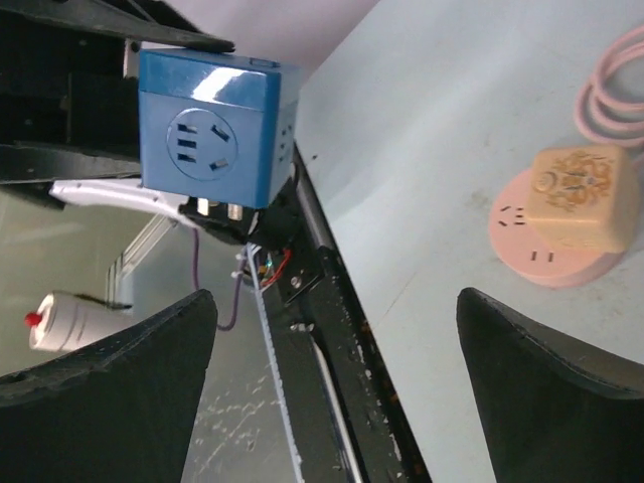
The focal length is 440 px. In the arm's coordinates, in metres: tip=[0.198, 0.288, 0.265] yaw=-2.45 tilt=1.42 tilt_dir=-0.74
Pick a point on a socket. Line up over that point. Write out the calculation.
Socket: at (553, 267)
Going straight down, the gripper lands at: (562, 387)
Offset right in the picture ≈ 0.022 m (as if seen from straight overhead; perspective puts the point's pixel left of the landing spot)
Offset up in the picture ≈ 0.081 m
Picture right, in the arm's axes = (cos(yaw), sin(yaw)) = (cos(-2.45), sin(-2.45)) = (-0.770, -0.638)
Picture up, in the arm's axes = (-sin(yaw), cos(yaw)) = (0.638, -0.770)
Move = offset right · picture right + offset up · picture up = 0.022 · (-0.770, -0.638) + 0.081 · (0.638, -0.770) = (0.035, -0.076) m
Target = tip + move = (0.198, 0.288) + (0.035, -0.076) = (0.233, 0.212) m
Distance to move = √(0.035² + (-0.076)²) = 0.084 m
Lined up to begin with (within 0.02 m)? 0.084 ≥ 0.02, so no
